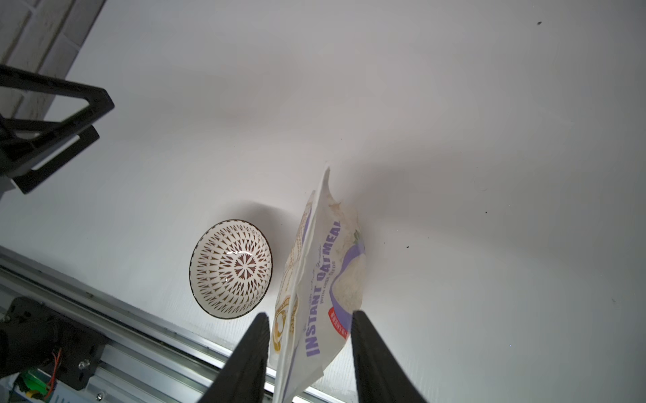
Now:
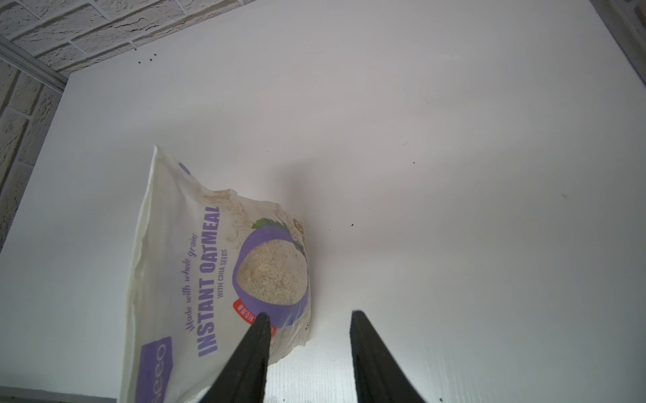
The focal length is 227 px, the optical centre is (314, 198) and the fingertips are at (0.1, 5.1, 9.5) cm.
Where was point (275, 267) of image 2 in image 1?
[356, 280]
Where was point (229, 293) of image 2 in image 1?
[326, 300]
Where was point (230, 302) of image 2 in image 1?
[327, 308]
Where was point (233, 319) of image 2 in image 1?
[327, 324]
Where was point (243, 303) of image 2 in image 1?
[334, 311]
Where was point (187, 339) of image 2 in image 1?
[302, 340]
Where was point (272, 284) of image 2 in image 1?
[350, 294]
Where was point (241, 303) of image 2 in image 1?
[333, 311]
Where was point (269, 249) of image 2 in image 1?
[357, 264]
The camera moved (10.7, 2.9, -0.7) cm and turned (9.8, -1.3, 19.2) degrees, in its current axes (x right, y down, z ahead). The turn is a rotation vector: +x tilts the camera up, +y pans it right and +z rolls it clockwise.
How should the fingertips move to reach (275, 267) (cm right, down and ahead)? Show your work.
Same point in image 1: (356, 280)
Lens distortion: small
With the camera's turn undone = (356, 280) rotated by (-9.8, 1.3, -19.2) degrees = (398, 306)
Disparity in x = 398 - 275 = 123 px
Pixels from centre = 398 - 314 = 84 px
Depth = (focal length × move right - pixels from centre × move ahead) / disparity = (227 × 10.7 - 84 × (-0.7)) / 123 = (2428.9 - (-58.8)) / 123 = 2487.7 / 123 = 20.2 cm
Right of the camera ≈ -3.5 cm
Down from the camera ≈ 5.7 cm
From the fingertips = (right, down, depth) - fingertips = (-3.5, 5.7, 20.2) - (0.1, 5.1, 9.5) = (-3.6, 0.6, 10.7) cm
Would closing now pinch that exact spot? no
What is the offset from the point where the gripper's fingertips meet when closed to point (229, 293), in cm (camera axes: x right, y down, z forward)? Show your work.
Same point in image 1: (326, 300)
Lens distortion: small
With the camera's turn undone = (326, 300) rotated by (-9.8, 1.3, -19.2) degrees = (376, 339)
Disparity in x = 376 - 229 = 147 px
Pixels from centre = 376 - 314 = 62 px
Depth = (focal length × move right - pixels from centre × move ahead) / disparity = (227 × 10.7 - 62 × (-0.7)) / 147 = (2428.9 - (-43.4)) / 147 = 2472.3 / 147 = 16.8 cm
Right of the camera ≈ -6.3 cm
Down from the camera ≈ 6.6 cm
From the fingertips = (right, down, depth) - fingertips = (-6.3, 6.6, 16.8) - (0.1, 5.1, 9.5) = (-6.4, 1.5, 7.3) cm
Would closing now pinch that exact spot? no
